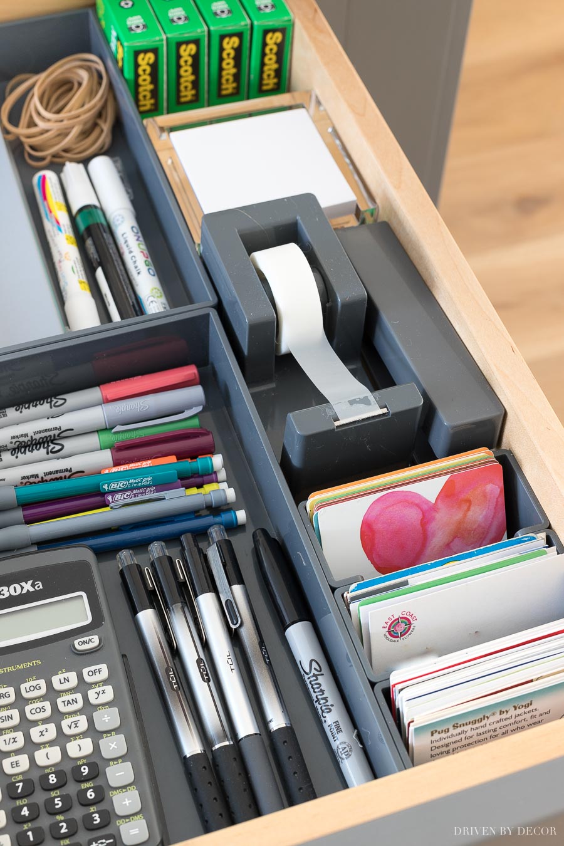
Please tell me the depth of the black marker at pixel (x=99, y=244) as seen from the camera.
34.4 inches
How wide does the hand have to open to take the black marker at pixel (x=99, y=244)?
0.6 inches
